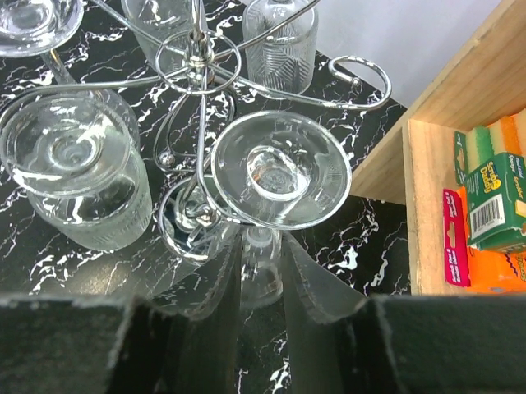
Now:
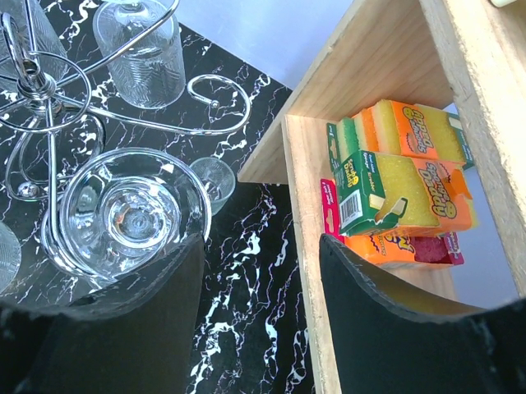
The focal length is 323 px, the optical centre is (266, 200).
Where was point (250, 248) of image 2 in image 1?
[346, 262]
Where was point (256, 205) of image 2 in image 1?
[358, 219]
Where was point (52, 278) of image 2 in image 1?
[161, 255]
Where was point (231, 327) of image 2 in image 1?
hidden
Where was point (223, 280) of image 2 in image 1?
hidden
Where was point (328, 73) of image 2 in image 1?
[468, 71]
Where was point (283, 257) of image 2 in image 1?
[381, 278]
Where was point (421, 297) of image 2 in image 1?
on the gripper
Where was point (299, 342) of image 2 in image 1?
hidden
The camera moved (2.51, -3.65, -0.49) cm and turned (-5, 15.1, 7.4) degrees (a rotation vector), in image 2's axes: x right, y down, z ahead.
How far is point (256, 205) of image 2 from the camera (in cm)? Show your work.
Match in image 1: (358, 219)
Lens distortion: small
Without the rotation = (358, 219) rotated by (5, -15.1, -7.4) degrees = (270, 184)
Shift in y = 184 - 205 = -21 px
Pixels from centre = 184 - 200 = -16 px
Depth = (focal length × move down - pixels from centre × move ahead) / shift = (323 × (-3.65) - (-16) × (-0.49)) / (-21) = (-1178.95 - 7.84) / (-21) = -1186.79 / (-21) = 56.5 cm
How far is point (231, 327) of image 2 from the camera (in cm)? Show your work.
Match in image 1: hidden, so can't triangulate
Depth by eye ≈ 49.1 cm
